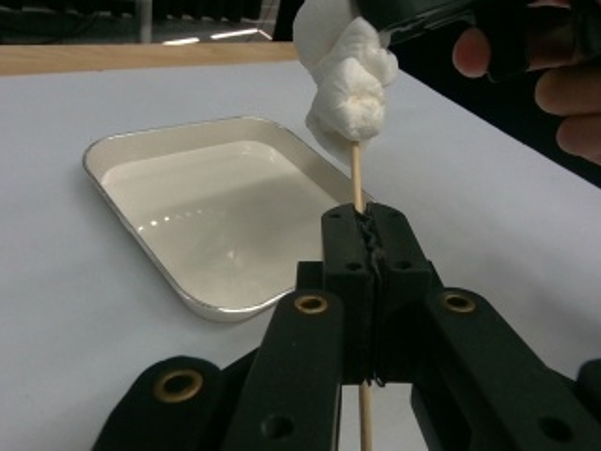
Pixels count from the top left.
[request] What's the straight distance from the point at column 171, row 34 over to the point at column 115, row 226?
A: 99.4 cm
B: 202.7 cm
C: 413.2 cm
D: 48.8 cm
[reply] B
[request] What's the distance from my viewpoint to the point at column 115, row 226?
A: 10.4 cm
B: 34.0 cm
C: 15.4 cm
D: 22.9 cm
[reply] D
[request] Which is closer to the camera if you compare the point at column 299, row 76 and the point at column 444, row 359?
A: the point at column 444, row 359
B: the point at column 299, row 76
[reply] A
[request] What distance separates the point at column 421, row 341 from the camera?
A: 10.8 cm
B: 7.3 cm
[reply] B
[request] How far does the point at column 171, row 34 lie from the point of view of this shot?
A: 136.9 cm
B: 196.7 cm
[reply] B
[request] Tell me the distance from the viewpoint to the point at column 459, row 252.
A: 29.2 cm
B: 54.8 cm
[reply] A
